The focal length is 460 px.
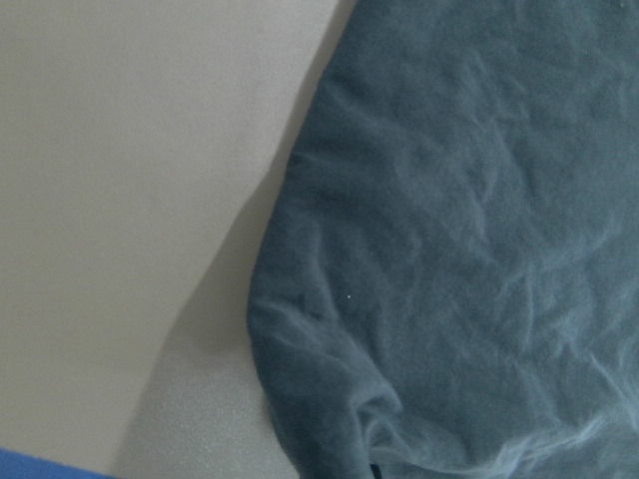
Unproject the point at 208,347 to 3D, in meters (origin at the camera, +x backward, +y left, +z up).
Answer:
(-0.159, 0.038, -0.036)

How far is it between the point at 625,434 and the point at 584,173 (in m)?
0.160

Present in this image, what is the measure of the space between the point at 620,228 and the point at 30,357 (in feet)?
0.864

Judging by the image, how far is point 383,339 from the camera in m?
0.186

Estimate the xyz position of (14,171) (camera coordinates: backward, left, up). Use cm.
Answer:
(-12.7, 8.4, 2.0)

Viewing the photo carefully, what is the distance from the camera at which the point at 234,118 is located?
0.150 meters

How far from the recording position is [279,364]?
0.161 meters

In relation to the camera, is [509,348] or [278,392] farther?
[509,348]

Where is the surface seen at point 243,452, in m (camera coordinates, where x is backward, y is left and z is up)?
(-0.171, 0.028, -0.078)

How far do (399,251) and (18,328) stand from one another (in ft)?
0.427

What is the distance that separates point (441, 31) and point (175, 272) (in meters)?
0.132

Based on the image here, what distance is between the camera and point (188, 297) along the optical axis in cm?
15.3

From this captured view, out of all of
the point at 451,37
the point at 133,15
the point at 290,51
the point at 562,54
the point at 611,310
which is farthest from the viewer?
the point at 611,310

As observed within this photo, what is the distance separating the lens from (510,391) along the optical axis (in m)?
0.221

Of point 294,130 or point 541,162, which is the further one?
point 541,162

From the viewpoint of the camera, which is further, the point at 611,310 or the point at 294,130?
the point at 611,310

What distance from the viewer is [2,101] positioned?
124 mm

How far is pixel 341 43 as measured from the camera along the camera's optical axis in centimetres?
16.1

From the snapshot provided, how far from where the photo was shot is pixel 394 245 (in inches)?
7.14

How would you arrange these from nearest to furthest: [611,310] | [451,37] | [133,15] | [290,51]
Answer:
1. [133,15]
2. [290,51]
3. [451,37]
4. [611,310]

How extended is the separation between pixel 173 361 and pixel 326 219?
7.2 centimetres

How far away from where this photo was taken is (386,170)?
17.4 centimetres

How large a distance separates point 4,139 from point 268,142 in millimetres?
75
